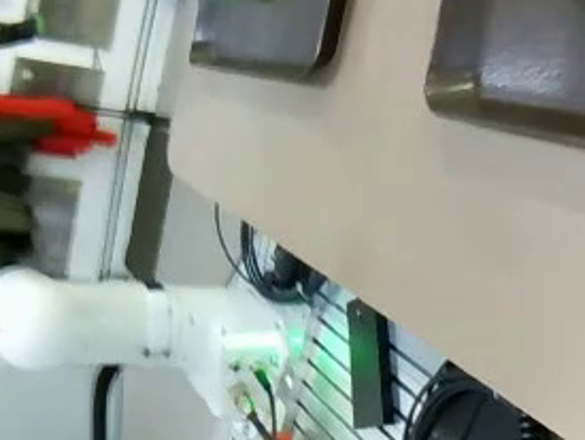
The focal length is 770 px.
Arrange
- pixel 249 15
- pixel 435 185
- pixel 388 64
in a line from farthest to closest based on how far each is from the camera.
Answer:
1. pixel 249 15
2. pixel 388 64
3. pixel 435 185

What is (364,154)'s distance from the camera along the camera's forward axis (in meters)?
0.633

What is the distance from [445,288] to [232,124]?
17.74 inches

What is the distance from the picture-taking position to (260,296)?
103.1cm

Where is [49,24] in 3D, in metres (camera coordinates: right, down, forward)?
(-1.356, -1.109, 4.105)

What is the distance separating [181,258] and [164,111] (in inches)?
40.59

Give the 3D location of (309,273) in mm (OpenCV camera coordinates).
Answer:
(21, 66, 964)

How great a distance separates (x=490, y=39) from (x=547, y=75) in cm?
6.7

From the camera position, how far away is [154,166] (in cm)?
431.7

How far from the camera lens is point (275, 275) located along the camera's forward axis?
100.1 cm

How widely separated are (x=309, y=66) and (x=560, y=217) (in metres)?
0.347

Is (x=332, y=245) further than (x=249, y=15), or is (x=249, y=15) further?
(x=249, y=15)

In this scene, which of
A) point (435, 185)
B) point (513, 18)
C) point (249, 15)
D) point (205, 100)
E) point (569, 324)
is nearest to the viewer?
point (569, 324)

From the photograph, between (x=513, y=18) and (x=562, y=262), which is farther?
(x=513, y=18)

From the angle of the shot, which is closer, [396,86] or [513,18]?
[513,18]

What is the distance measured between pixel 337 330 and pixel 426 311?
1.282 feet

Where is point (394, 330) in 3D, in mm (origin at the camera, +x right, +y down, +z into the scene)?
(110, 119, 821)

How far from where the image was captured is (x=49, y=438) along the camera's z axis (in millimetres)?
4347

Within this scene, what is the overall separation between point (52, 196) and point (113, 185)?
366 millimetres

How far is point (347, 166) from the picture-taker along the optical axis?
2.148 feet

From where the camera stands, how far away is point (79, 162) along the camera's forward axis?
169.58 inches

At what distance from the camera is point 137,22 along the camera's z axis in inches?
169.16

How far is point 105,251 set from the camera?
4.492 metres
